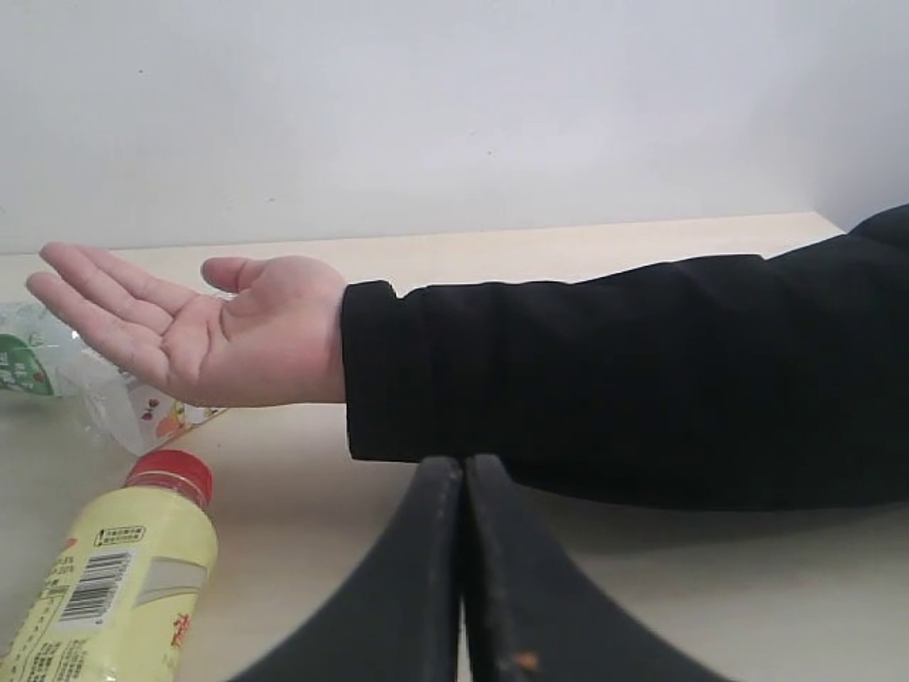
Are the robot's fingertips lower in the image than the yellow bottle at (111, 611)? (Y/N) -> N.
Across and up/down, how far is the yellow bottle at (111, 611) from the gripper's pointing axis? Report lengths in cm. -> Left 12.4 cm, down 11.8 cm.
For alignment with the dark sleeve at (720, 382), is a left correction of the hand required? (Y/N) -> N.
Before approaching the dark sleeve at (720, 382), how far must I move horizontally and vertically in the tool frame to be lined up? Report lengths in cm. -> Right 10.8 cm, down 5.1 cm.
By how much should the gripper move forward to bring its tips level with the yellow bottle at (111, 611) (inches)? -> 4.1 in.
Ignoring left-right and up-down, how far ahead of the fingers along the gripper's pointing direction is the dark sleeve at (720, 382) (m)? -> 0.153 m.
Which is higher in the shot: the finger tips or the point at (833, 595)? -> The finger tips.
